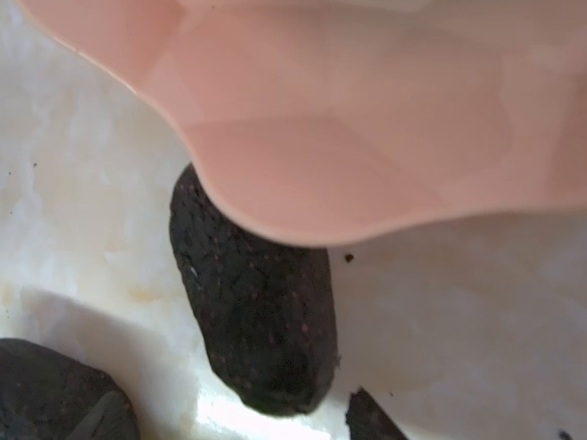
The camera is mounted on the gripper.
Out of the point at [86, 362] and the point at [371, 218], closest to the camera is the point at [371, 218].
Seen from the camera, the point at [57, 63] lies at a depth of 16.0cm.
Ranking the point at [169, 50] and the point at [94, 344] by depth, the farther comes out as the point at [94, 344].
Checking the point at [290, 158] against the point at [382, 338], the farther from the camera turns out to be the point at [382, 338].
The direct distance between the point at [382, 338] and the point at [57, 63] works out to 19.4cm.
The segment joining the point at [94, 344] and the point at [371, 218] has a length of 14.3cm.
